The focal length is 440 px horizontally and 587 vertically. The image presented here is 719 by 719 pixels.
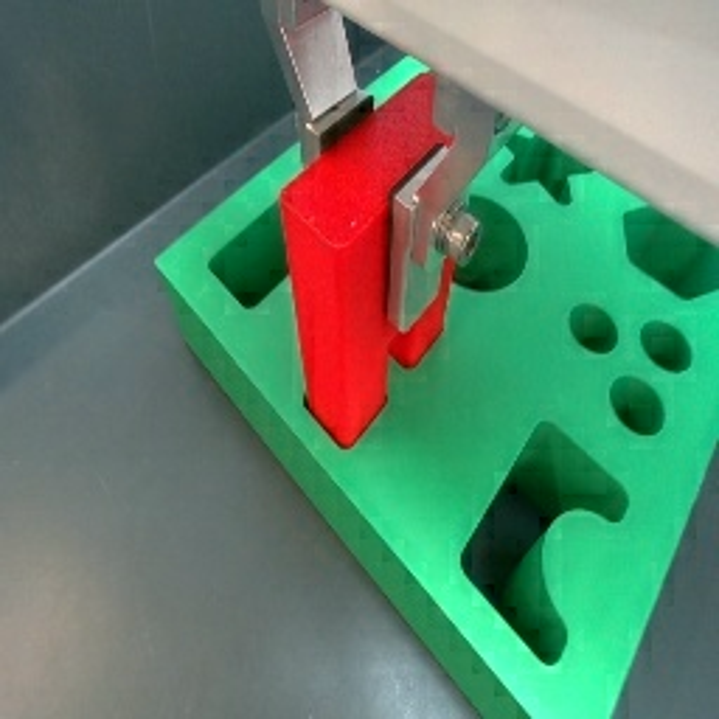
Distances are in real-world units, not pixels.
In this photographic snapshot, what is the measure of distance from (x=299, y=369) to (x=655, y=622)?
17.6 cm

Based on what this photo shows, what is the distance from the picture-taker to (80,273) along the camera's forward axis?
0.272m

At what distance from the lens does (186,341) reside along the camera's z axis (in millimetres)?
243

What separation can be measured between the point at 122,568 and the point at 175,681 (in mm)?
46

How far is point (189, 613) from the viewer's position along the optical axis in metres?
0.189

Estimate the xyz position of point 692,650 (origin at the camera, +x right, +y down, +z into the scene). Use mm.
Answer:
(145, 93, 185)

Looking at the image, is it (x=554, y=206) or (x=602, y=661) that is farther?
(x=554, y=206)

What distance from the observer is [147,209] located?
0.292 metres

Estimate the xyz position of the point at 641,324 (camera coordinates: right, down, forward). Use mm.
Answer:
(133, -12, 199)

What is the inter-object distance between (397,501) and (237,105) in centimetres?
25.1

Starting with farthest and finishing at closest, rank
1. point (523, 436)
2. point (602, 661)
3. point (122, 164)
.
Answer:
point (122, 164) → point (523, 436) → point (602, 661)

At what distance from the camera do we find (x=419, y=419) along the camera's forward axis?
0.579 feet

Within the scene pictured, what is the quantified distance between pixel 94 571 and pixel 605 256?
0.267 m

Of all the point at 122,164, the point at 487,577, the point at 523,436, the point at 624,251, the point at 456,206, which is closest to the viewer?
the point at 456,206

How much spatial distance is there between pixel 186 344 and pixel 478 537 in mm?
175

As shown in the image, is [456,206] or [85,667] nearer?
[456,206]

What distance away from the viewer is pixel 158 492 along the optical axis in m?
0.212

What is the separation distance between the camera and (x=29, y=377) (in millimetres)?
239

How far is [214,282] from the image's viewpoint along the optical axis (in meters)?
0.207

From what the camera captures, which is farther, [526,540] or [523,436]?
[526,540]

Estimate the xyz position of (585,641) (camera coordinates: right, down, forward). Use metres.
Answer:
(0.076, 0.069, 0.142)

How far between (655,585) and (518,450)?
0.181 ft

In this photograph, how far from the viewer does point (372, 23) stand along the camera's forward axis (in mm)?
90
